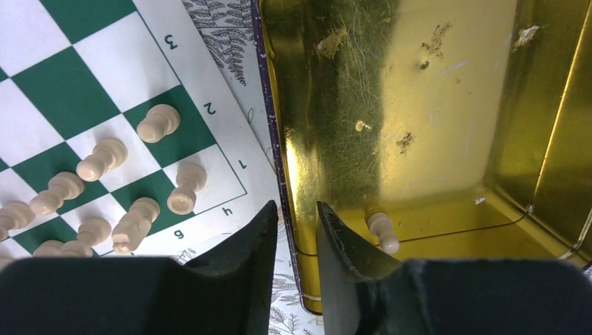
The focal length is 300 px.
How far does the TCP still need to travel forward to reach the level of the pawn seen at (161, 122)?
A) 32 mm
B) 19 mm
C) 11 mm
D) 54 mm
A) 32 mm
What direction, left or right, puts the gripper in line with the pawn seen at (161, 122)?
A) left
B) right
A) left
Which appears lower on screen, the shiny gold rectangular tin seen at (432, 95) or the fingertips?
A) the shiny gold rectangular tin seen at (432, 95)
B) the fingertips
B) the fingertips
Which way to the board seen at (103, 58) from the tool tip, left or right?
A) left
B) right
A) left
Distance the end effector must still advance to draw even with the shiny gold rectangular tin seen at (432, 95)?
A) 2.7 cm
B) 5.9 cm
B) 5.9 cm
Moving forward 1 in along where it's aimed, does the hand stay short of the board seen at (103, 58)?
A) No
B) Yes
B) Yes
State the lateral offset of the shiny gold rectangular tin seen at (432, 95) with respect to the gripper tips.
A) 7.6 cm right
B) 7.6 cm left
A) 7.6 cm right
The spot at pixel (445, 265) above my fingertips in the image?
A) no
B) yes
A) no
